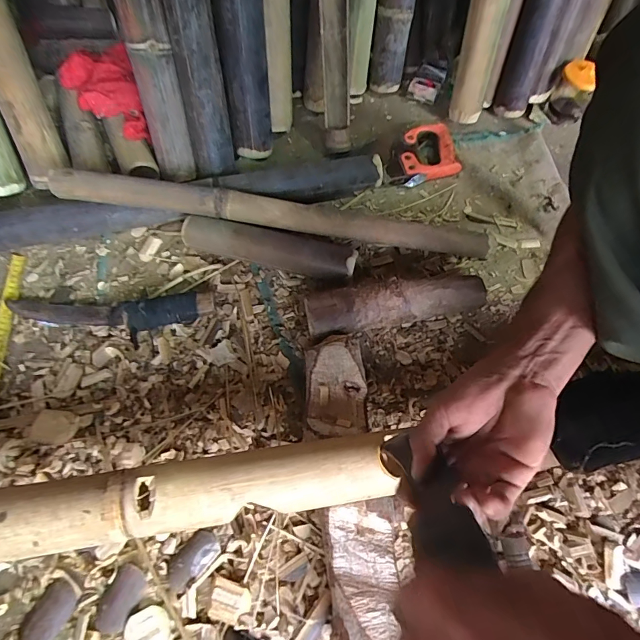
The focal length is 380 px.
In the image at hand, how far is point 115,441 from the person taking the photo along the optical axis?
476mm

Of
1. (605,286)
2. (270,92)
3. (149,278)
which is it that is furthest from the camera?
(270,92)

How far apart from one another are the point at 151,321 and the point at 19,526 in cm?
26.9

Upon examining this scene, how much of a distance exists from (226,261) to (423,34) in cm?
77.5

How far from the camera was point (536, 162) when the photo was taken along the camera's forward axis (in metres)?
0.723

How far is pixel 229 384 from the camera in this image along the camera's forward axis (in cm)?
51.9

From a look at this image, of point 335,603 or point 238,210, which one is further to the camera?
point 238,210

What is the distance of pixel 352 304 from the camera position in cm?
50.9

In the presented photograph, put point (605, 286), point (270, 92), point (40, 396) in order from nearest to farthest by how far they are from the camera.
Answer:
point (605, 286) < point (40, 396) < point (270, 92)

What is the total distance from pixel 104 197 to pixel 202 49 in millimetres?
244

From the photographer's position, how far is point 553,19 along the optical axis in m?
0.668

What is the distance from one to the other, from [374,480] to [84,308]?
0.462 m

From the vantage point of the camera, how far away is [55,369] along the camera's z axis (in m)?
0.519

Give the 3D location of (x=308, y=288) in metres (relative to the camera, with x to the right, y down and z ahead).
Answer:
(-0.017, -0.048, 0.594)

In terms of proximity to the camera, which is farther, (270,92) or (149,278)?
(270,92)

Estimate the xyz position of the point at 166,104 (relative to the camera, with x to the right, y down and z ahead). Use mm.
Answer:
(-226, -317, 567)

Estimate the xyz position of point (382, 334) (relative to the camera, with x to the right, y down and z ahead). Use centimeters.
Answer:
(9.1, 2.1, 56.1)

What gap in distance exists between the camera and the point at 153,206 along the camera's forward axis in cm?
54.8

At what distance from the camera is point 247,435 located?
49.2 cm

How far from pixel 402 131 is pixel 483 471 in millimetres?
659

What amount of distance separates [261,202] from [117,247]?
0.245 m

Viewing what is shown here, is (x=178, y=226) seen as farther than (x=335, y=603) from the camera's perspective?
Yes

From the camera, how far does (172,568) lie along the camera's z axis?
1.375 ft
